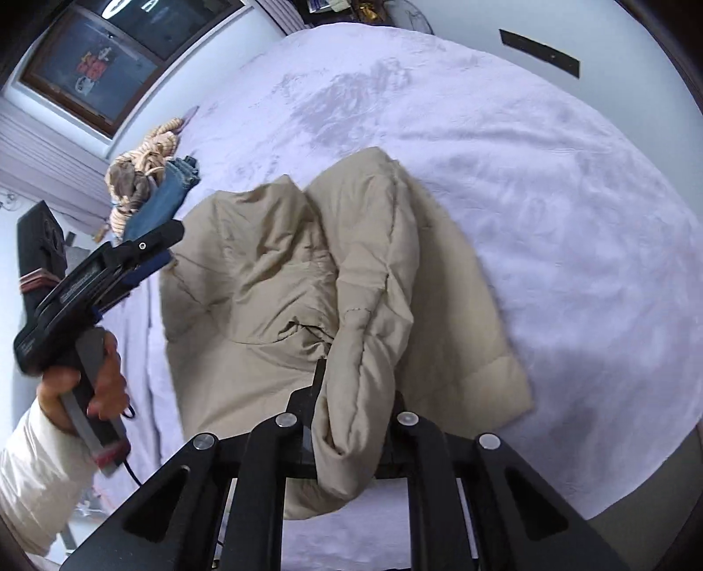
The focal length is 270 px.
Operator: Out of pixel (232, 220) and pixel (453, 206), which is closer in?
Robot: pixel (232, 220)
Operator: How much is the distance from pixel (282, 193) to the jacket located at (307, 272)? Report lengths in mm. No need to be exact. Just the number.
Robot: 76
Operator: how far is it pixel (535, 320) to pixel (453, 206)
Report lengths in mm. No need to be exact. Just the number.
Robot: 144
Operator: Range to pixel (117, 368)? Report lengths in mm. No need to be exact. Just the number.
Robot: 171
